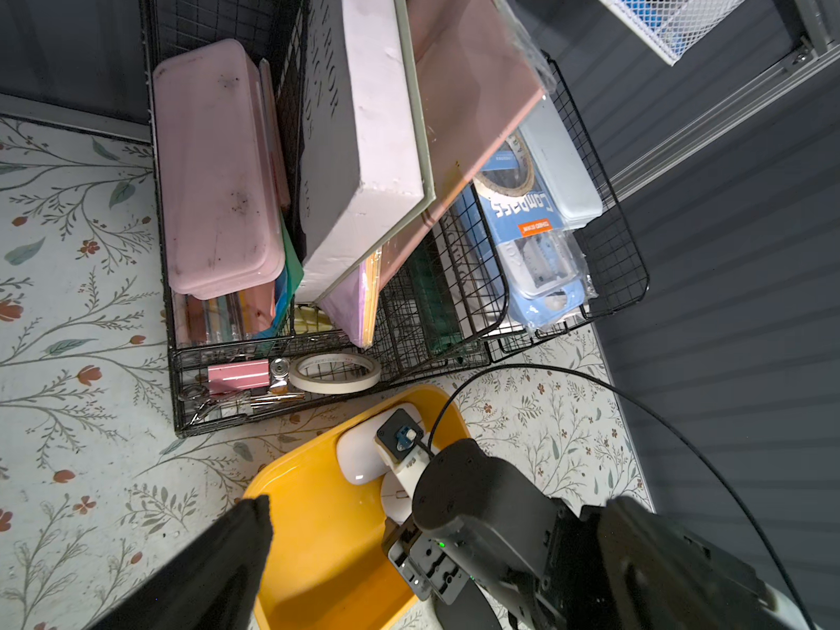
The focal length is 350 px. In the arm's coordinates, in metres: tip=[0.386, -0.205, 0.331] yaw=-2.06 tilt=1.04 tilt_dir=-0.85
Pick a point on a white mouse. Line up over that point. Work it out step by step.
White mouse: pixel (359, 460)
Where the gripper would land: (258, 509)
Gap right in the image ≈ 0.084 m
Gap up in the image ≈ 0.042 m
Image right, in the arm's axes = (cos(yaw), sin(yaw)) = (cos(-2.06), sin(-2.06)) = (-0.470, -0.883)
Image up, in the arm's axes = (-sin(yaw), cos(yaw)) = (0.883, -0.470)
Move = gap right × image right + gap up × image up = 0.084 × (-0.470, -0.883) + 0.042 × (0.883, -0.470) = (-0.002, -0.094) m
New position = tip + move = (0.386, -0.205) + (-0.002, -0.094) = (0.384, -0.299) m
Distance to move = √((-0.002)² + (-0.094)²) = 0.094 m
Already lined up (within 0.02 m)? 0.094 ≥ 0.02, so no
